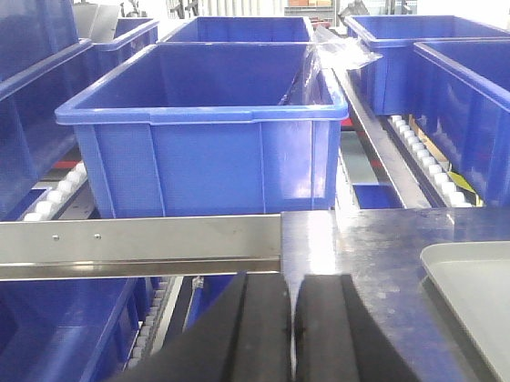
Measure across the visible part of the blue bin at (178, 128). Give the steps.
Physical size ≈ 32.0 cm
Opposite edges: (76, 131), (339, 125)
Size in pixels = √((339 - 76)² + (131 - 125)²) = 263 px
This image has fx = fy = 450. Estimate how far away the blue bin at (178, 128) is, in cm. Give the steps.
Distance = focal length · physical size / size in pixels = 450 · 32.0 / 263 = 54.8 cm
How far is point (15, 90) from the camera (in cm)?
65.0
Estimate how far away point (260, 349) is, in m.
0.09
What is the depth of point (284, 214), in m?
0.57
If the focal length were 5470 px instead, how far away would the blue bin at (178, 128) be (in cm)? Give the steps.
Distance = focal length · physical size / size in pixels = 5470 · 32.0 / 263 = 665.6 cm
